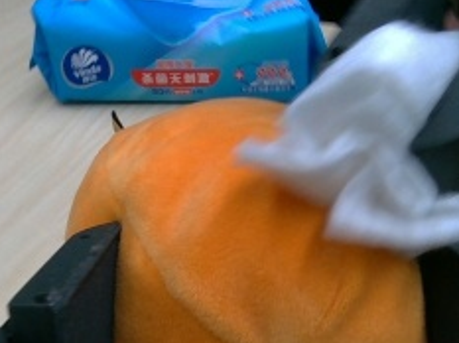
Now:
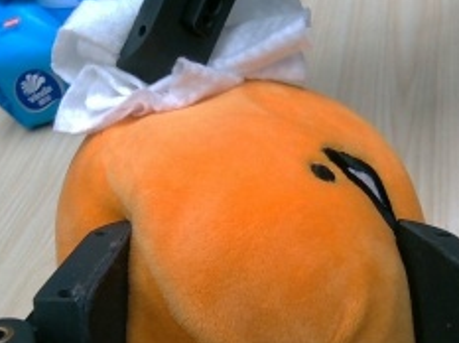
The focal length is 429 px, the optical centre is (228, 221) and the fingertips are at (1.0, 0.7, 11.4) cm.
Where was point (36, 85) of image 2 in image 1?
[86, 62]
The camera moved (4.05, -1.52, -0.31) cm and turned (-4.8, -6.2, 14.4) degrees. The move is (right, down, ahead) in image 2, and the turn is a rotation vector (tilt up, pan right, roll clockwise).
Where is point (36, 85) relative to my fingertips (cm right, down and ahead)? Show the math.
Same point in image 1: (86, 62)
Lens distortion: small
Corrected for the turn = (86, 62) rotated by (4.8, 6.2, -14.4) degrees = (93, 61)
Disparity in x = 93 - 36 = 57 px
Pixels from centre = 93 - 228 = -135 px
Depth = (focal length * move right - pixels from centre * move ahead) / disparity = (429 * 4.05 - (-135) * (-0.31)) / 57 = (1737.45 - 41.85) / 57 = 1695.6 / 57 = 29.7 cm
Right of the camera = (x - centre x) * depth / focal length = (36 - 228) * 29.7 / 429 = -13.3 cm
Down from the camera = (y - centre y) * depth / focal length = (85 - 221) * 29.7 / 429 = -9.4 cm
From the fingertips = (right, down, depth) - fingertips = (-13.3, -9.4, 29.7) - (1.0, 0.7, 11.4) = (-14.3, -10.1, 18.3) cm
Between the fingers? no
